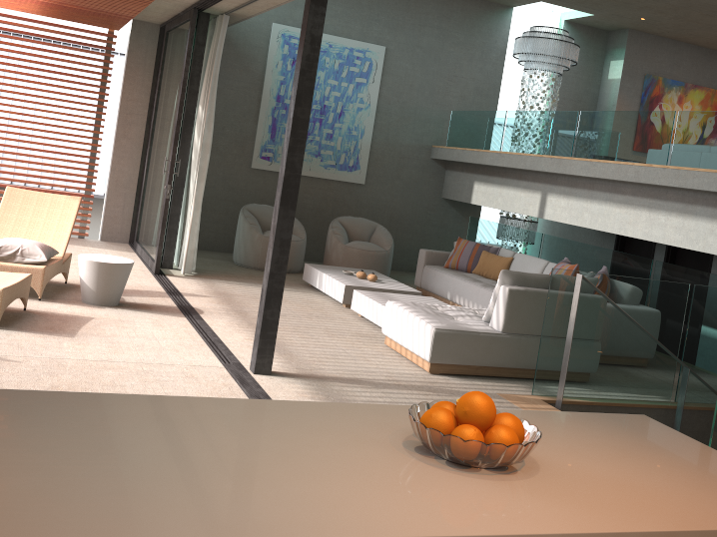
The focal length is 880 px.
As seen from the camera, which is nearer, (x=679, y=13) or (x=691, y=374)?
(x=691, y=374)

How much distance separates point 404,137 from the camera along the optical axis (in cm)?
1313

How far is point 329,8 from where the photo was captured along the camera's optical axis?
12392 mm

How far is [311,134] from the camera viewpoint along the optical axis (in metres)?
12.6

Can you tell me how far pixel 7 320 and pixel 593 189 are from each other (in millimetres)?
6327

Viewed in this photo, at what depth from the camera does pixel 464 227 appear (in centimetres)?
1374

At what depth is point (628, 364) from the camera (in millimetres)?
7023

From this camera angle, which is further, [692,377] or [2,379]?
[692,377]

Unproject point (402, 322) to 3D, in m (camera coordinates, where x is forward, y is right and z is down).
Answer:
(7.34, 0.37, 0.45)

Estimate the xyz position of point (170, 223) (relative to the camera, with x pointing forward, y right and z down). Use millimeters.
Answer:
(10122, -2141, -523)

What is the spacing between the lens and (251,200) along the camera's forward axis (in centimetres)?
1248

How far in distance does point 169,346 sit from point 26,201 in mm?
2748

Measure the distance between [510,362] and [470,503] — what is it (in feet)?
17.7

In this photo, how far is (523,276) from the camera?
7.18 meters

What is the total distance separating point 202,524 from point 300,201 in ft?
37.1

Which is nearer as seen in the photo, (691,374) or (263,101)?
(691,374)

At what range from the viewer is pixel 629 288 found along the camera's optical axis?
22.7ft

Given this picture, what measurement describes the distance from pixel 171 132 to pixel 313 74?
4.33 m

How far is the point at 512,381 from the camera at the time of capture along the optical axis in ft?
23.3

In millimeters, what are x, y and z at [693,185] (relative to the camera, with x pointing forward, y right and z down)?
(8036, 3102, -769)

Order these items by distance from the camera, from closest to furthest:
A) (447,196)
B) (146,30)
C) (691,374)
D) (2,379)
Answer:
(2,379), (691,374), (146,30), (447,196)

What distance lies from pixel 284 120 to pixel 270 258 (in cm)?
668

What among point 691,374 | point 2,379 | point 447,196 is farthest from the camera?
point 447,196
